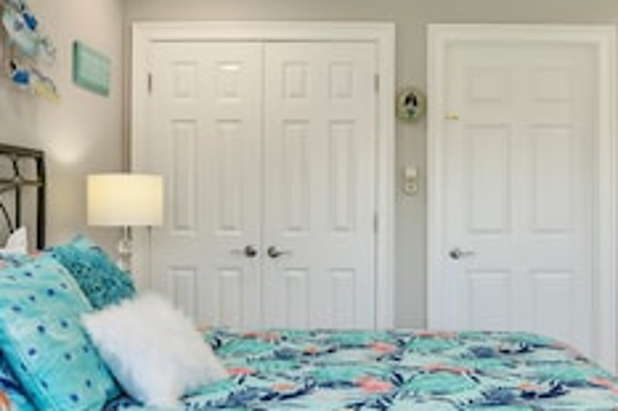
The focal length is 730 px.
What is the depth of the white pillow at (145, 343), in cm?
186.6
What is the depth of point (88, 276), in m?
2.312
